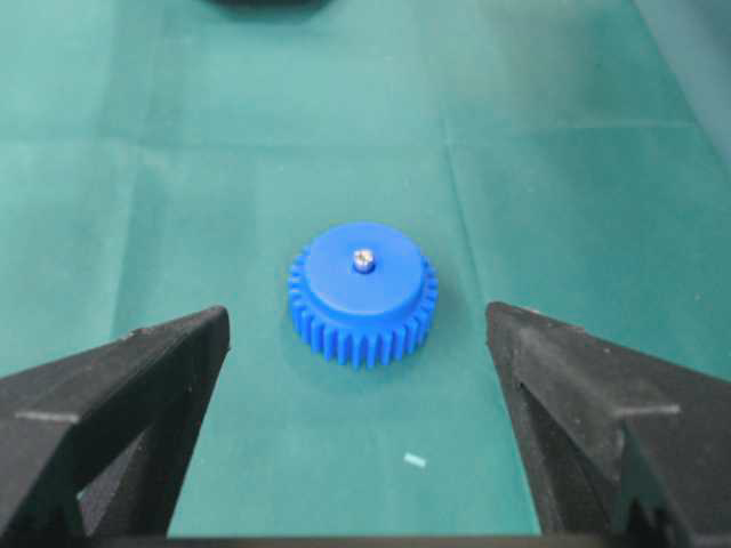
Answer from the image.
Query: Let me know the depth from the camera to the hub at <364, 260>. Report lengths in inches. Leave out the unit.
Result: 16.9
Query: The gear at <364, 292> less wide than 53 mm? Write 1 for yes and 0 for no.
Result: 0
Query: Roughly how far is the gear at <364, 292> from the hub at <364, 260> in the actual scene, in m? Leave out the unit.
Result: 0.020
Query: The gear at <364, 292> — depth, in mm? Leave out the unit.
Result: 422
